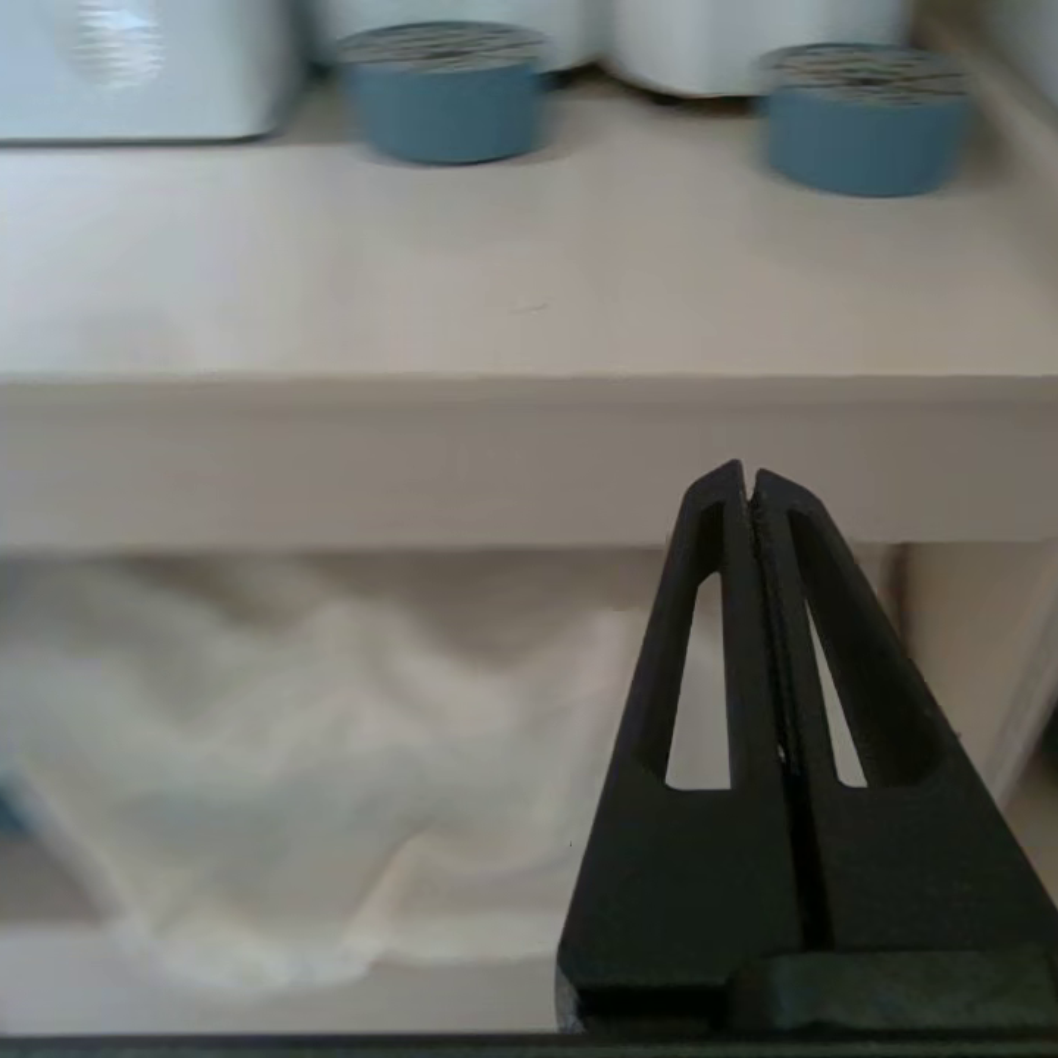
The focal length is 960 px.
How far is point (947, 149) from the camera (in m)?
0.53
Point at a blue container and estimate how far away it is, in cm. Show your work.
Position in the image: (440, 78)
Edge pixels: (348, 93), (542, 93)
Apparent size = 542 − 348 = 194 px
Physical size ≈ 11.0 cm
Depth = focal length × physical size ÷ apparent size = 960 × 11.0 ÷ 194 = 54.4 cm
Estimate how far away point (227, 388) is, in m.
0.39
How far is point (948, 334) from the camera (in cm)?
42.6
